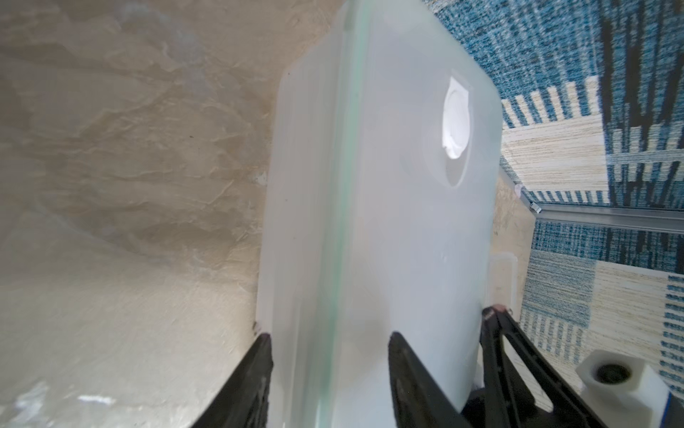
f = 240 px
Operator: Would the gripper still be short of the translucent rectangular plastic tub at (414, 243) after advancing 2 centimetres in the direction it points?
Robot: Yes.
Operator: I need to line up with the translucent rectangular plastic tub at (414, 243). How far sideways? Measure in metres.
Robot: About 0.042 metres right, I think.
